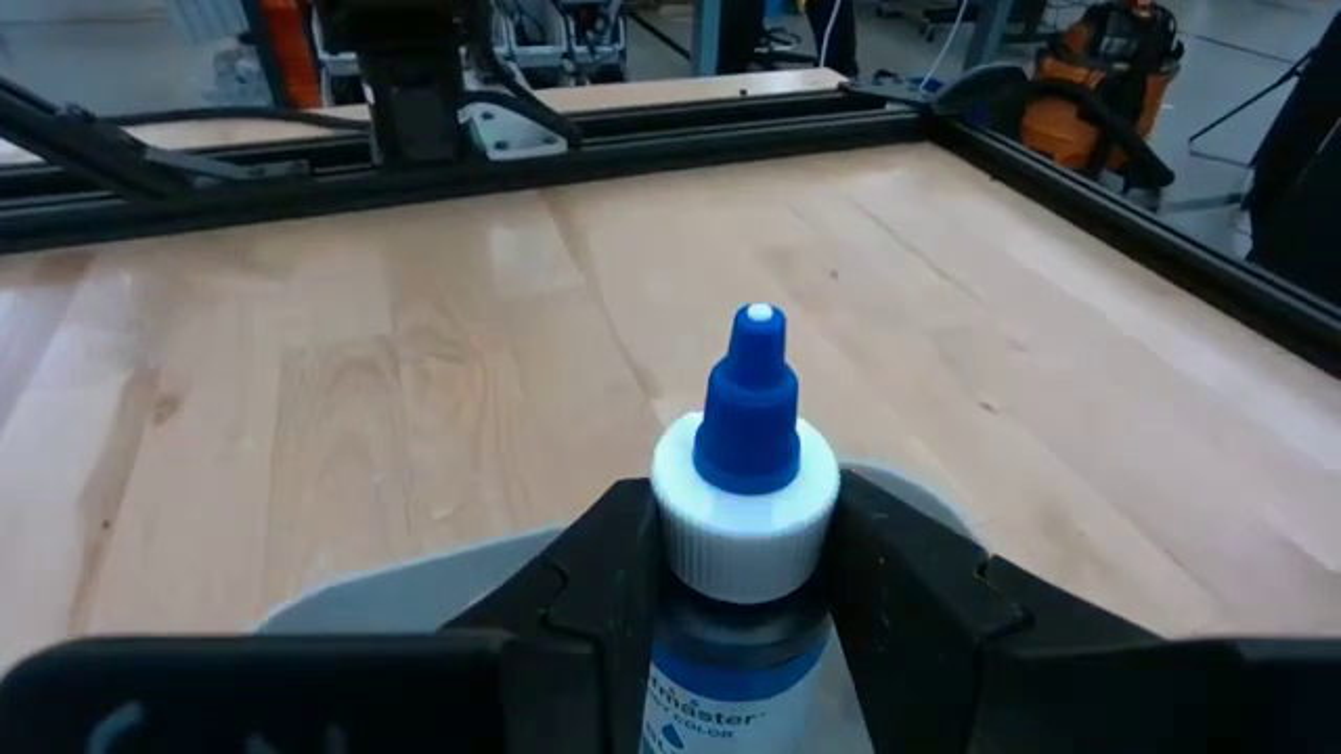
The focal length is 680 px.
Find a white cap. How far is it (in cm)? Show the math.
Position in the image: (742, 537)
Edges: (660, 505), (827, 515)
Size in the image = sqrt((827 - 660)^2 + (515 - 505)^2) = 167 px
True size: about 2.2 cm
Depth = focal length * true size / size in the image = 680 * 2.2 / 167 = 9.0 cm
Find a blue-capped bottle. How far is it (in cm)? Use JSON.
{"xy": [742, 459], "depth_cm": 9.0}
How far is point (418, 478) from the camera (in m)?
0.243
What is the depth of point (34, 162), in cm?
38.1
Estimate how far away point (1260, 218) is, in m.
2.229
